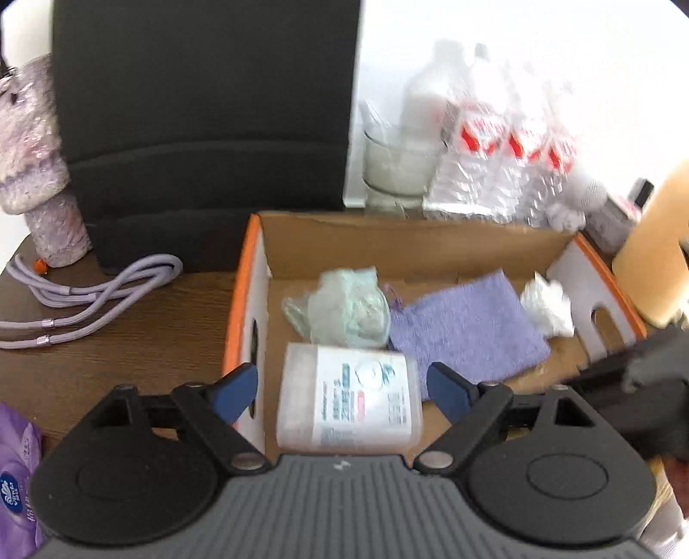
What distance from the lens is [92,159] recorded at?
19.8 centimetres

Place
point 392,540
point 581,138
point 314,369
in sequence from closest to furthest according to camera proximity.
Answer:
1. point 392,540
2. point 314,369
3. point 581,138

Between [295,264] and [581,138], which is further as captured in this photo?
[581,138]

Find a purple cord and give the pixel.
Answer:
[99,297]

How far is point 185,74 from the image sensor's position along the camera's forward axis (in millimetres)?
171

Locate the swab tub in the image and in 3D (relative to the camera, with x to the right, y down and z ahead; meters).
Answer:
(349,400), at (0.003, 0.064, 0.176)

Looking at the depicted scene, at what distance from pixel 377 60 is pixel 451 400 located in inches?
12.61

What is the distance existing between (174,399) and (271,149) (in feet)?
0.648

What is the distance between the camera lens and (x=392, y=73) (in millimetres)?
283

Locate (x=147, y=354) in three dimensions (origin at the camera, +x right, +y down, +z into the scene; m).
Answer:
(-0.160, 0.054, 0.226)

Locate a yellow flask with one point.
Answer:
[655, 241]

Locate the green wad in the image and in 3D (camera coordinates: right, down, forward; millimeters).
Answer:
(344, 309), at (1, 14, 211)

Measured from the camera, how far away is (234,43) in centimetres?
16.1

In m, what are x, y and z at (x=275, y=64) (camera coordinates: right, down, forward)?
(-0.046, -0.151, 0.176)

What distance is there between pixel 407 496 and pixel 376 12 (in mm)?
358

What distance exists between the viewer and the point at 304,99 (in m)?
0.196

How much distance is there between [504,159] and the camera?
310mm

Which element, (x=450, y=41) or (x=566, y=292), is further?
(x=566, y=292)

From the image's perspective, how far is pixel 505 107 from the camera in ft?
0.902

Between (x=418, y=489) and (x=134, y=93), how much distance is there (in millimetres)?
279

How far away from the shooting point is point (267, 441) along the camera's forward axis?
19.1 centimetres

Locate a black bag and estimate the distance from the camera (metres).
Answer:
(206, 108), 0.192 metres

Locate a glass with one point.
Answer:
(399, 163)
